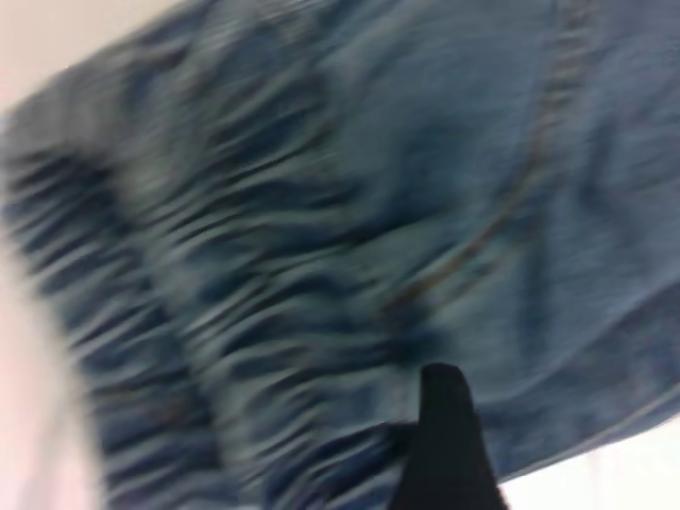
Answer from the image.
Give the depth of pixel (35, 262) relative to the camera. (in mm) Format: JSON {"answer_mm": 172}
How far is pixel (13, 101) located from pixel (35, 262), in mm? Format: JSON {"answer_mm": 43}
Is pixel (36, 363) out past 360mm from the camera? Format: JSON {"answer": false}
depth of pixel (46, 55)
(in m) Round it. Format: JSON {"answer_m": 0.17}
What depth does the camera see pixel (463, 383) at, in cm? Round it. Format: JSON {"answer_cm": 11}
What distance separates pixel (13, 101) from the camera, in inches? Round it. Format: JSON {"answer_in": 7}
